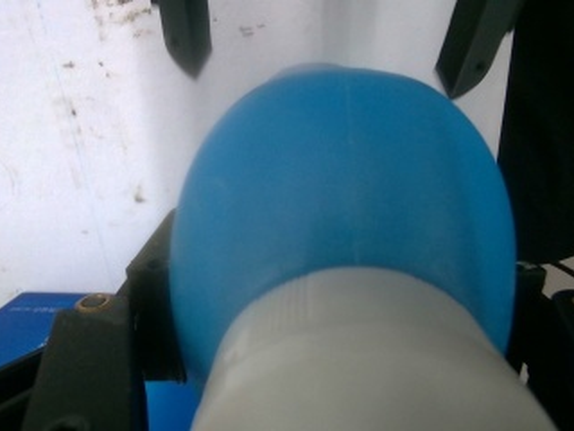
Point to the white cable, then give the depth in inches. no white cable in view
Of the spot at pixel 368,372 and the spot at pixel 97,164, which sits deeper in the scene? spot at pixel 97,164
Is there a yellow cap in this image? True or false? false
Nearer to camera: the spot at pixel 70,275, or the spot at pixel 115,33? spot at pixel 115,33
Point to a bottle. 347,207
